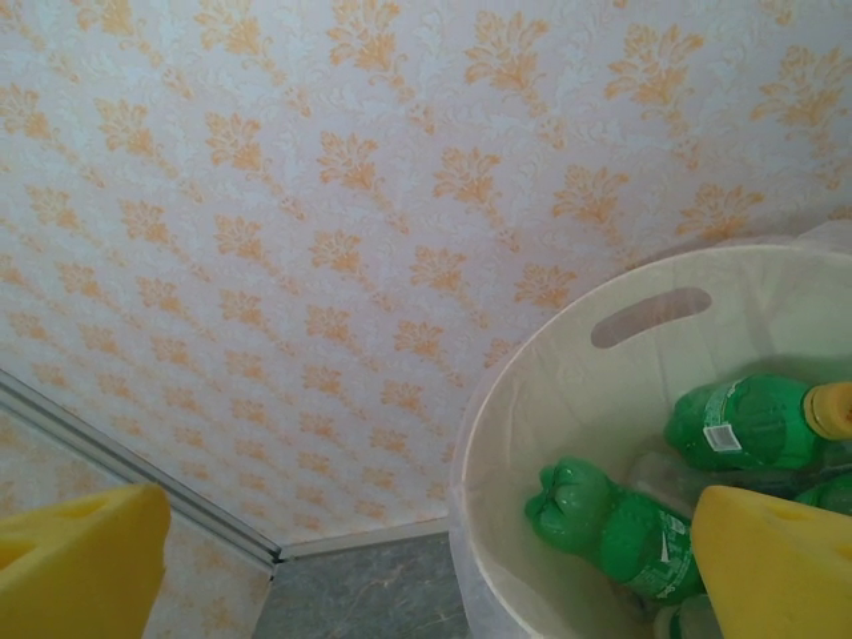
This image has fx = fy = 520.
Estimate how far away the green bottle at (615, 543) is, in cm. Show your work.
Real span ~ 5.8 cm
Endpoints: (600, 570), (642, 496)
Span in pixels = sqrt((642 - 600)**2 + (570 - 496)**2) = 85 px
Depth = focal length * real span / span in pixels = 520 * 5.8 / 85 = 35.5 cm
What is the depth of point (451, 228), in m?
0.433
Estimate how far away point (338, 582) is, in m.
0.768
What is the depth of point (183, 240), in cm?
49.6
